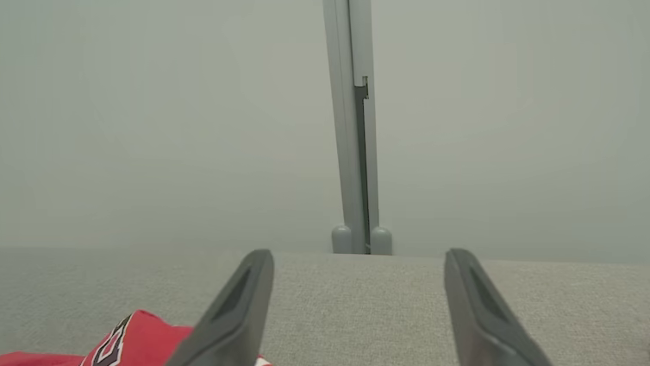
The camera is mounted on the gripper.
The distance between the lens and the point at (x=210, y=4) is 0.699 m.
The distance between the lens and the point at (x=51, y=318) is 0.378 m.
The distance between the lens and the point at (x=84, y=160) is 0.869 m.
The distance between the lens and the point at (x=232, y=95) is 0.746 m.
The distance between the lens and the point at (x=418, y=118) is 0.680 m.
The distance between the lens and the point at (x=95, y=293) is 0.414 m.
